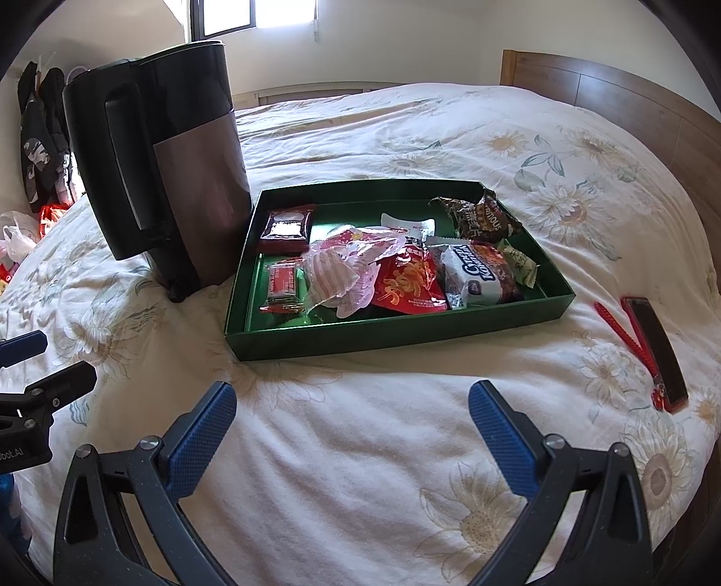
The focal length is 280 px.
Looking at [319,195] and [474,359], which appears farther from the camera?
[319,195]

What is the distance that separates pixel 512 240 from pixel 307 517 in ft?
1.096

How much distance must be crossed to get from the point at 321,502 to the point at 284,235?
0.248 metres

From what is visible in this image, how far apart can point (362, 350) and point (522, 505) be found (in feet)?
0.505

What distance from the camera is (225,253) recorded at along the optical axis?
0.849 ft

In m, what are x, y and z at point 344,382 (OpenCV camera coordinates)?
(-0.005, 0.050, 0.168)

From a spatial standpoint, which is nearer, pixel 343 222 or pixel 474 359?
pixel 474 359

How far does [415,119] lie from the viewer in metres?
0.610

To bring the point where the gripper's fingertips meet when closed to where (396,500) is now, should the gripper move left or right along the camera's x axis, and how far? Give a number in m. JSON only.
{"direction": "right", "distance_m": 0.021}

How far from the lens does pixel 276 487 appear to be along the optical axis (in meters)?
0.115

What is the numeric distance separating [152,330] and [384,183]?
1.024 feet

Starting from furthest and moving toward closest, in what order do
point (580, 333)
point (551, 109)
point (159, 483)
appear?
point (551, 109)
point (580, 333)
point (159, 483)

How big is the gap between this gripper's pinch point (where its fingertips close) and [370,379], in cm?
4.4

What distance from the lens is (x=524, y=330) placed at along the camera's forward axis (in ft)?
0.676

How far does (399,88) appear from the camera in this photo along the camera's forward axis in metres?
0.968

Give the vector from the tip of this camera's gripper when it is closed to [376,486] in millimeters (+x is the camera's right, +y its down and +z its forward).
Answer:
(11, 57, -11)

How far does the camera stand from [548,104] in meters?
0.450

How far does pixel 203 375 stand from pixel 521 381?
0.223 m

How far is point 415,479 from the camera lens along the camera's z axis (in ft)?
0.394

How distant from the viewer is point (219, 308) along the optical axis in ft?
0.748

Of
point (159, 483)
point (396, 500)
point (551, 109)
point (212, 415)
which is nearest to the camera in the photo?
point (159, 483)

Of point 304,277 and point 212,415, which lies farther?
point 304,277

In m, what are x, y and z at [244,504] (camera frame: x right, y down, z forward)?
(-0.055, 0.103, 0.105)

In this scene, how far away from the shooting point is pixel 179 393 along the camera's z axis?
15.2cm

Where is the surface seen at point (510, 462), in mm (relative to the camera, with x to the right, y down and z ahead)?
(46, 47, 62)

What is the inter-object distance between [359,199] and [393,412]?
0.279m

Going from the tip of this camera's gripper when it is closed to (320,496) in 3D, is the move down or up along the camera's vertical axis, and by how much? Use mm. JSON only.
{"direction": "down", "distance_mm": 61}
